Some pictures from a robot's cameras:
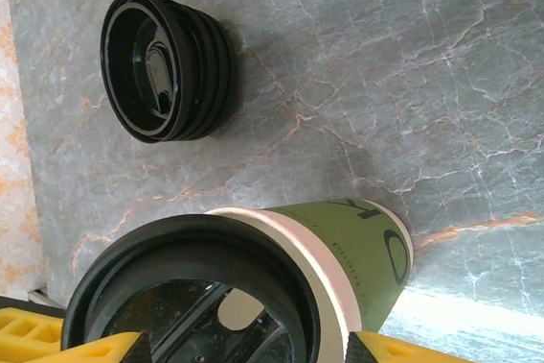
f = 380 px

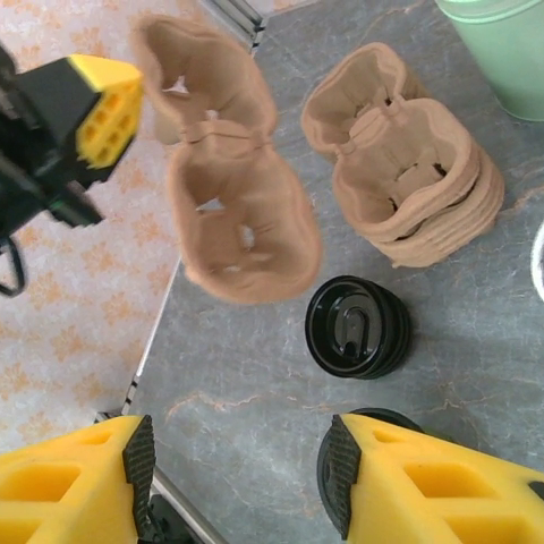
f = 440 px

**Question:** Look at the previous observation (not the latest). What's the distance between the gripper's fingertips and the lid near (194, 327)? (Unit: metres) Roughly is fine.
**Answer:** Roughly 0.03 m.

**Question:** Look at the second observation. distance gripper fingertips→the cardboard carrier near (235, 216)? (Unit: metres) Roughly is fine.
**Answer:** It measures 0.18 m.

